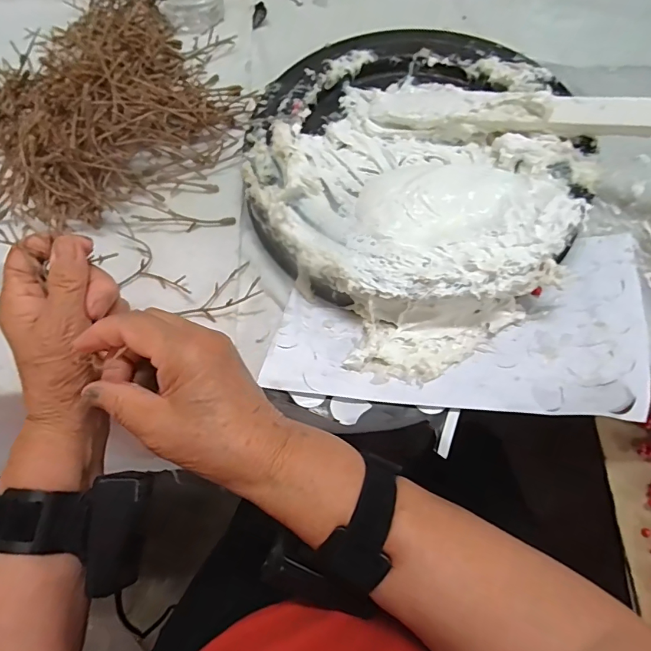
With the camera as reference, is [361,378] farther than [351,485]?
Yes

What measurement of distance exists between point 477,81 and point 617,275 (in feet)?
0.68

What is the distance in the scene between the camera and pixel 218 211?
39.3 cm

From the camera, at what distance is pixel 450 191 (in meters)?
0.34

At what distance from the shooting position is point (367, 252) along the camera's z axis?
1.064 ft

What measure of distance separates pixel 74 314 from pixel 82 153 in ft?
0.53

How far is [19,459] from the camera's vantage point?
280 mm

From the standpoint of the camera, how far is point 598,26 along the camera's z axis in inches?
19.72

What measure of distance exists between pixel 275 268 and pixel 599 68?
402 millimetres

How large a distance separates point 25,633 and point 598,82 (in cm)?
63.6

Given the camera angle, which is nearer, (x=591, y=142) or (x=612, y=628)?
(x=612, y=628)

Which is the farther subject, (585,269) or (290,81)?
(290,81)

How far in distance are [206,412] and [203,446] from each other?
0.02m

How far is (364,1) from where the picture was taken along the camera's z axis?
511mm

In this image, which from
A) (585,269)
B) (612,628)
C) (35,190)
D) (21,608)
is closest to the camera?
(612,628)

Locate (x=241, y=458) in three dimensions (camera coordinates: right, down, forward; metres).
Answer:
(-0.043, 0.068, 0.230)

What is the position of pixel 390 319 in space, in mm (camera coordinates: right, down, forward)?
(49, -4, 338)

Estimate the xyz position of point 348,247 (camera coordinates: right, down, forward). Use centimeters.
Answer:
(1.6, -5.6, 32.6)

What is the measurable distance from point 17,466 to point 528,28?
0.62m

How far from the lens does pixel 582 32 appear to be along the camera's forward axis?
49.8 centimetres

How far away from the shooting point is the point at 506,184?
0.34m

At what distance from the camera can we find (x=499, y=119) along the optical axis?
1.171 ft

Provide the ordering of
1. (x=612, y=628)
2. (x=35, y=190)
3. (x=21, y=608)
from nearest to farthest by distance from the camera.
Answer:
1. (x=612, y=628)
2. (x=21, y=608)
3. (x=35, y=190)
